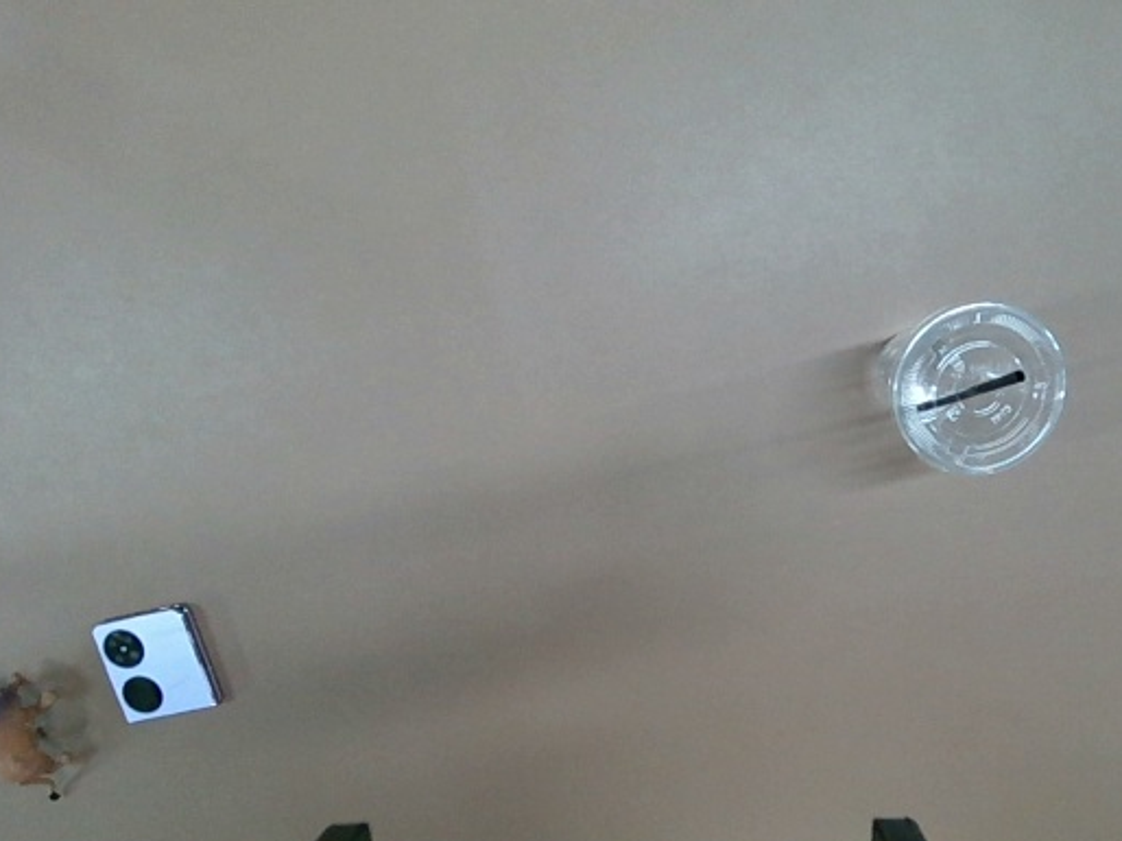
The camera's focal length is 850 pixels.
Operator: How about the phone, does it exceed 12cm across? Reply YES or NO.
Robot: NO.
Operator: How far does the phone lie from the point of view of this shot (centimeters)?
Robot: 64.9cm.
